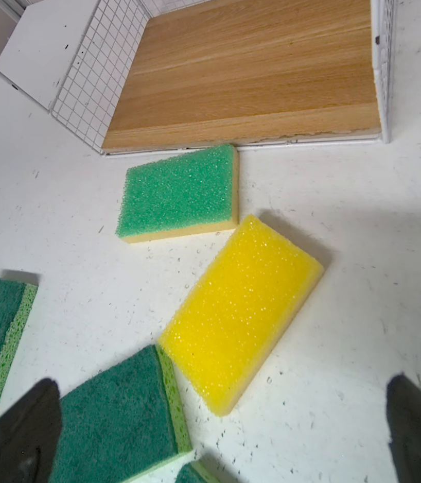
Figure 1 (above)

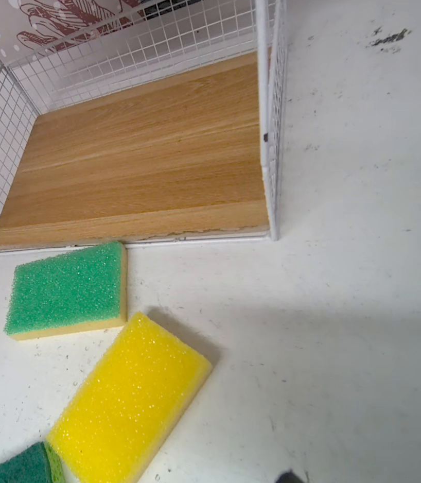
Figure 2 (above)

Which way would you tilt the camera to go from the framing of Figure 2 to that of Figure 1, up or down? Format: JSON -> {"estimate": "down"}
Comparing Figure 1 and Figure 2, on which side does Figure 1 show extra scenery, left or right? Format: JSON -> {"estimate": "left"}
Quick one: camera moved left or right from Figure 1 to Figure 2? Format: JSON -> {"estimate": "right"}
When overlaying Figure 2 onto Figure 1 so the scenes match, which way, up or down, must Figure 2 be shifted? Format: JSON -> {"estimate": "up"}
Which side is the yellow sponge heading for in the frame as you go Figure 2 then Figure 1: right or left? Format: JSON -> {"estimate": "right"}
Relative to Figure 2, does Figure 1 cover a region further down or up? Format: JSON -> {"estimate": "down"}
